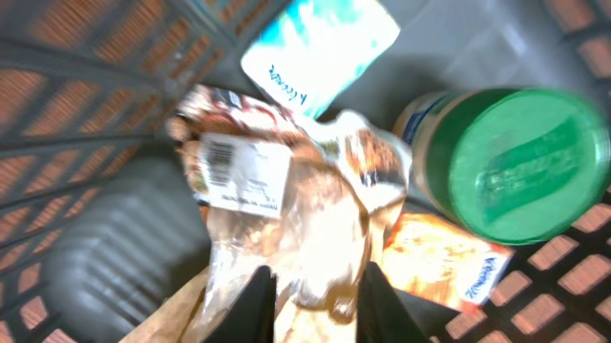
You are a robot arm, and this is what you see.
> Depth-wise, the surface at (569,228) or the surface at (300,45): which comes first? Answer in a sentence.
Of the surface at (569,228) and the surface at (300,45), the lower depth value goes to the surface at (300,45).
> distance camera the surface at (413,43)
In cm, please. Answer in a sentence.
In camera coordinates, the surface at (413,43) has a depth of 19.2 cm.
> Report the depth value at the surface at (461,48). In cm, please. Answer in a sentence.
The camera is separated from the surface at (461,48) by 19.4 cm.
> What's the camera depth reading for the surface at (123,171) (cm)? Answer in a sentence.
The surface at (123,171) lies at roughly 18.6 cm from the camera.
> What distance separates the surface at (528,316) from the camera (cm)? Answer in a sentence.
Looking through the camera, the surface at (528,316) is about 18.5 cm away.
> How far are the surface at (528,316) and the surface at (461,48) from each other (cm)? Answer in a sentence.
The vector from the surface at (528,316) to the surface at (461,48) has a length of 17.0 cm.
